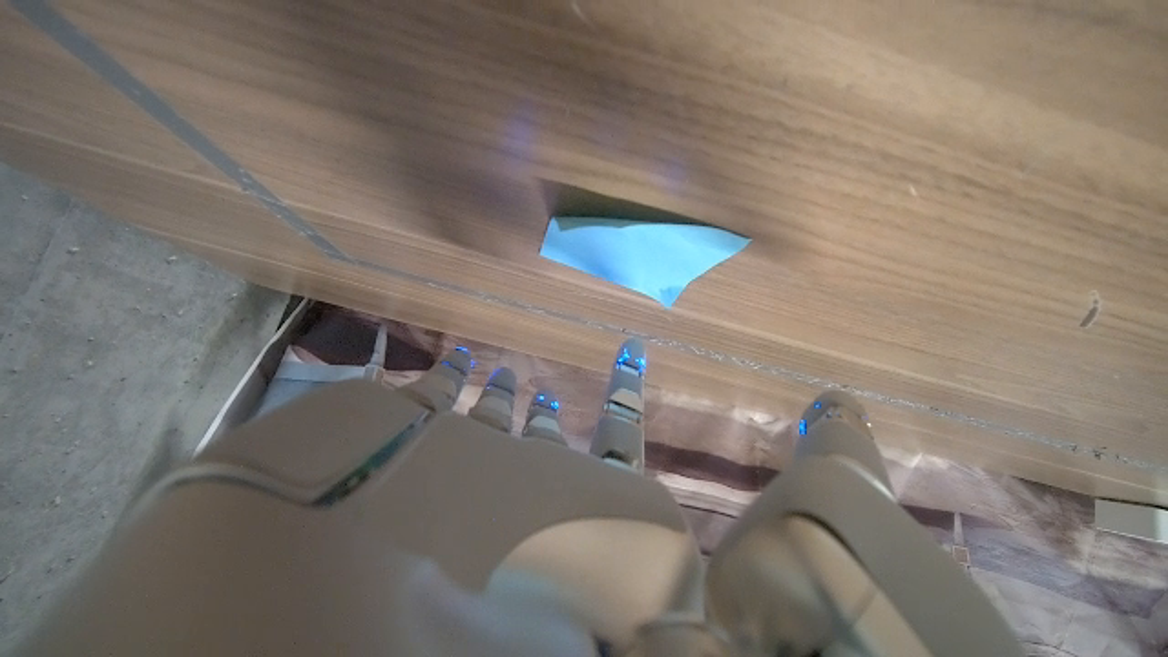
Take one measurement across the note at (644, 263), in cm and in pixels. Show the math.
Actual span: about 8.4 cm
Opposite edges: (542, 256), (711, 268)
Apparent span = sqrt((711 - 542)^2 + (268 - 256)^2) = 169 px
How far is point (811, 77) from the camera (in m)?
0.087
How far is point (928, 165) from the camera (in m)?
0.102
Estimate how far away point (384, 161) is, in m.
0.161
